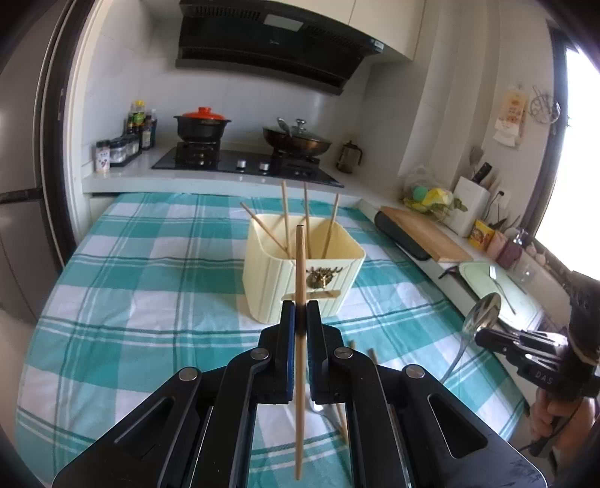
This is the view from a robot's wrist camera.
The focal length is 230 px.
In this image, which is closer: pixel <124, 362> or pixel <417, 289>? Pixel <124, 362>.
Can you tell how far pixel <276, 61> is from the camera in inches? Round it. Approx. 33 inches.
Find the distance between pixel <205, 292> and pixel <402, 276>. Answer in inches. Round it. Approx. 18 inches.
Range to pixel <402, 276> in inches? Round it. Approx. 21 inches.
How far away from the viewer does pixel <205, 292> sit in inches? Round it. Approx. 14 inches.
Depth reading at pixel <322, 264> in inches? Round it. Approx. 12 inches.
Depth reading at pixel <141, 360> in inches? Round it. Approx. 9 inches.
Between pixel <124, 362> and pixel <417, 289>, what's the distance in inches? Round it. Approx. 24 inches.
